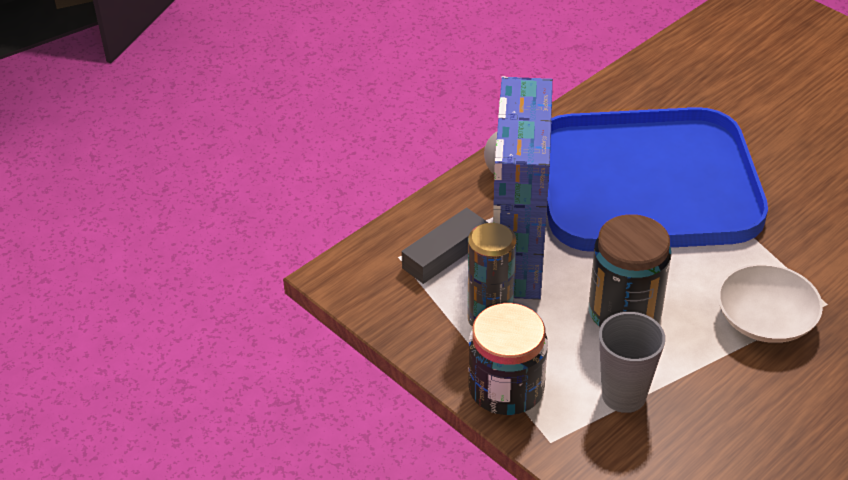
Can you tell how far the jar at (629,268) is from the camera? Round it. about 5 feet
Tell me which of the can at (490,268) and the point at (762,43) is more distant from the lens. the point at (762,43)
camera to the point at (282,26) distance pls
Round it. about 11 feet
